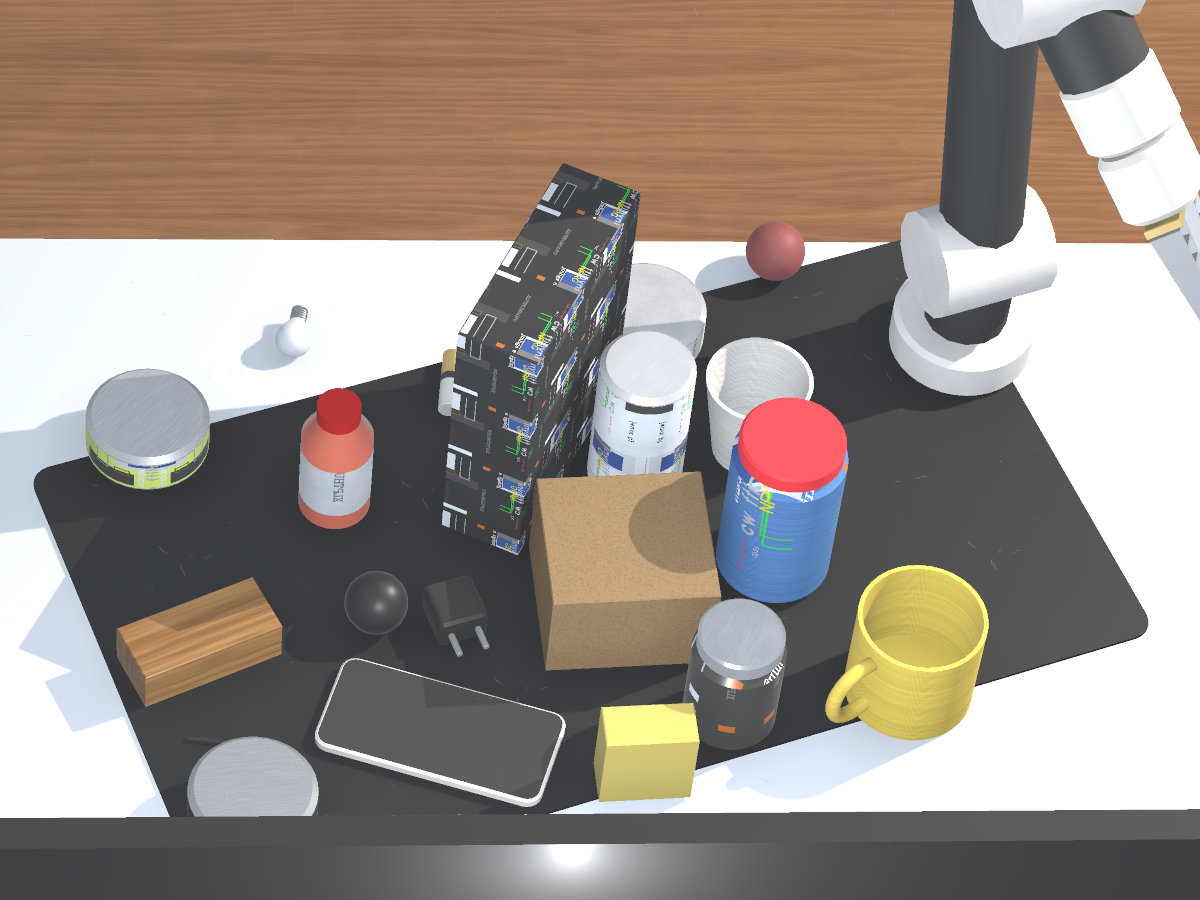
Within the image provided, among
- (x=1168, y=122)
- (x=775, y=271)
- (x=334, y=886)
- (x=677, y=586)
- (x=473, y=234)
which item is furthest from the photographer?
(x=473, y=234)

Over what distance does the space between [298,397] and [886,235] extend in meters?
1.24

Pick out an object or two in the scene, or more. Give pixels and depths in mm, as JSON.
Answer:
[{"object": "bottle", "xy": [336, 461], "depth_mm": 3174}, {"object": "ball", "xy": [775, 250], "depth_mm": 3368}]

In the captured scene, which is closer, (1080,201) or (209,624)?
(209,624)

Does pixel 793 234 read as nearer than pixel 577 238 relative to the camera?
No

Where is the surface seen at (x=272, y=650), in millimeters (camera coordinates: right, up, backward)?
(-219, -134, -3153)

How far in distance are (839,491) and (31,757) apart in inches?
22.19

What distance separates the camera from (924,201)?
445.9cm

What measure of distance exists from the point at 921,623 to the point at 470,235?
1281mm

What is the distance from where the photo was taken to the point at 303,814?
3044mm

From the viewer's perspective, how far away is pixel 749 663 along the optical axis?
3070mm

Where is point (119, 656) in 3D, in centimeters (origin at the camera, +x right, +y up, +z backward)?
(-32.0, -13.8, -314.4)

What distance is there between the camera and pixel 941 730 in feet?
10.37

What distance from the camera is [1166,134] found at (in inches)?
112.41

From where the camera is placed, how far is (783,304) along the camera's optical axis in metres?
3.39

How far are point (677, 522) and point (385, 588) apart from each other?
0.20 meters

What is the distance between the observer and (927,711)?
123.40 inches

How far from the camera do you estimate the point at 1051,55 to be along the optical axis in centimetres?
284.5
